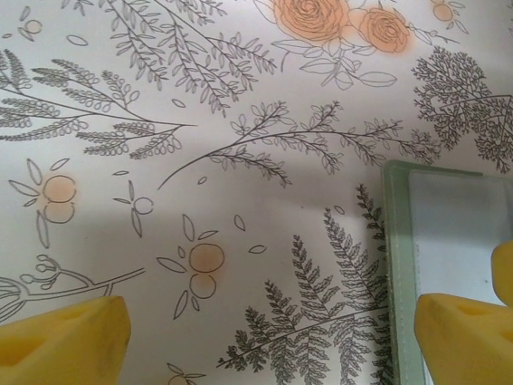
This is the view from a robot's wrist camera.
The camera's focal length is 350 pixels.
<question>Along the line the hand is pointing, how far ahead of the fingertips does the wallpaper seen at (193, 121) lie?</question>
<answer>About 7.1 centimetres, forward only.</answer>
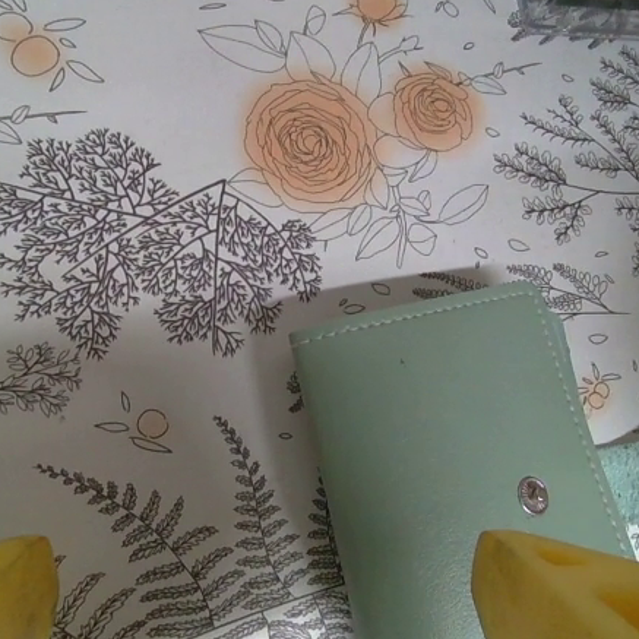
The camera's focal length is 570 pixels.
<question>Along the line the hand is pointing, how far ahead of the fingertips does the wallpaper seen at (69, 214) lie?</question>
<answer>About 7.6 centimetres, forward only.</answer>
